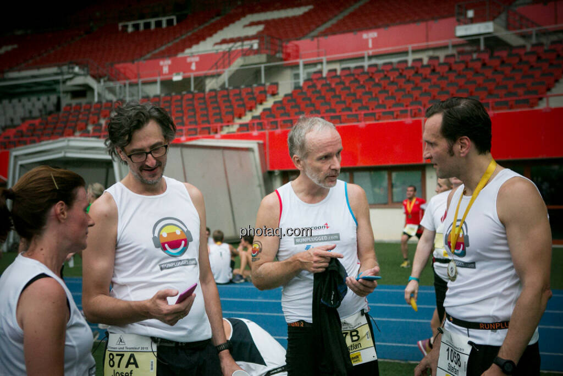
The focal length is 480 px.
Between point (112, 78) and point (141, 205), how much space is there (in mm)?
26904

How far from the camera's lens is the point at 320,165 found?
2.52 metres

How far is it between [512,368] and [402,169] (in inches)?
560

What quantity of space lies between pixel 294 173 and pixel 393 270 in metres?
7.51

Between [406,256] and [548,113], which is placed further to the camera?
[548,113]

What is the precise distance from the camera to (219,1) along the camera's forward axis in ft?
114

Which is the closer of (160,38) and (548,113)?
(548,113)

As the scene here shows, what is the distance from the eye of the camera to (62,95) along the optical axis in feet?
89.5

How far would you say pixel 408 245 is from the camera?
15141 mm

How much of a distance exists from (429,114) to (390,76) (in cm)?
1752

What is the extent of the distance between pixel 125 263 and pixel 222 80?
2279 centimetres

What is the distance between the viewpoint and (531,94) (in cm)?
1558

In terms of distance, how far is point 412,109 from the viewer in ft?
55.2

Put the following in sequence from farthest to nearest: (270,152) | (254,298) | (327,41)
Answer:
(327,41) > (270,152) > (254,298)

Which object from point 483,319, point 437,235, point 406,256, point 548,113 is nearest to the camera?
point 483,319

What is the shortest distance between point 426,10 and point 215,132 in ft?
41.3

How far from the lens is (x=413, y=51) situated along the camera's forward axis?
21500mm

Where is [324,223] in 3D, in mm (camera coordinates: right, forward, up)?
(227, 2535, -188)

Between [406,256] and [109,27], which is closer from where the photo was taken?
[406,256]

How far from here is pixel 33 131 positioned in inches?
972

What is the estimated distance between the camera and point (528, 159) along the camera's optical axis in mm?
14047

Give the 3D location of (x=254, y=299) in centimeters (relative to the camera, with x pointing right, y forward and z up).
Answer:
(-46, 826, -194)

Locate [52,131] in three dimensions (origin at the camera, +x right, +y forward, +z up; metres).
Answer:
(-11.62, 24.14, 2.87)
